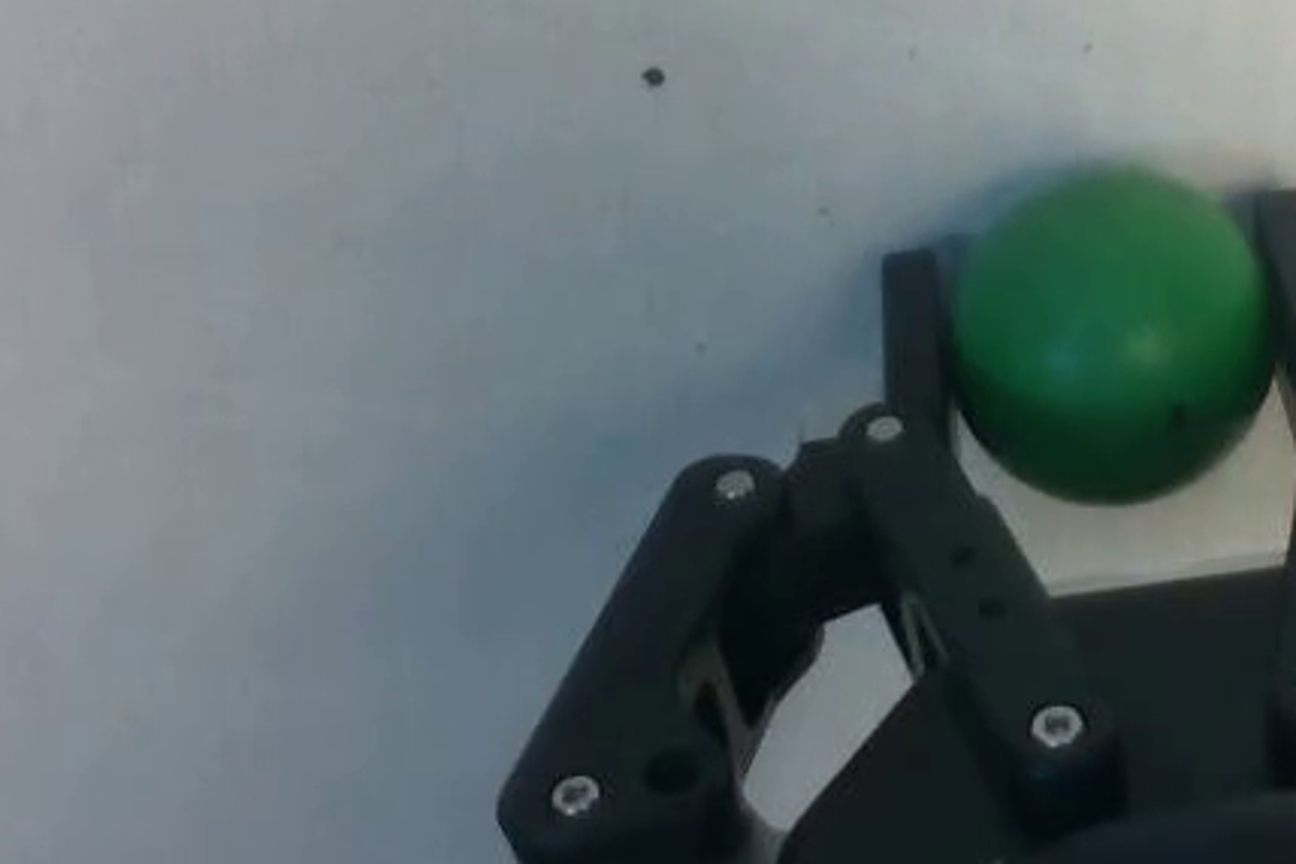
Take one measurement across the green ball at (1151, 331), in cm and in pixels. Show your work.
Physical size ≈ 4.0 cm
Opposite edges: (955, 349), (1268, 321)
Size in pixels = √((1268 - 955)² + (349 - 321)²) = 314 px
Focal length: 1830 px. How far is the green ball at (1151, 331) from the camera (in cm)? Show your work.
Distance = focal length × physical size / size in pixels = 1830 × 4.0 / 314 = 23.3 cm
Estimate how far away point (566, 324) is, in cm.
26.9
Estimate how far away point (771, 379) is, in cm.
27.4
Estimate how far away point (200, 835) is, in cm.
34.1
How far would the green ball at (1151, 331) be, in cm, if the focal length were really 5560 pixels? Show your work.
Distance = focal length × physical size / size in pixels = 5560 × 4.0 / 314 = 70.8 cm
